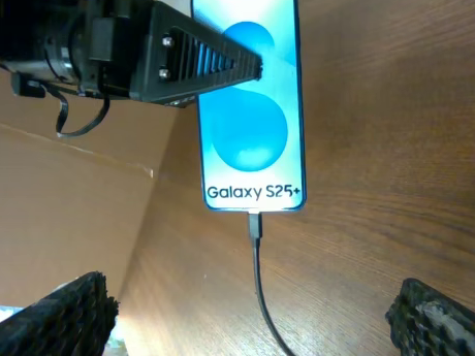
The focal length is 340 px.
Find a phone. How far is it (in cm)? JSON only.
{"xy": [250, 112], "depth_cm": 23.2}
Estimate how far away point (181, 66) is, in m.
0.229
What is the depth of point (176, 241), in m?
0.657
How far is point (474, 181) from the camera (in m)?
0.223
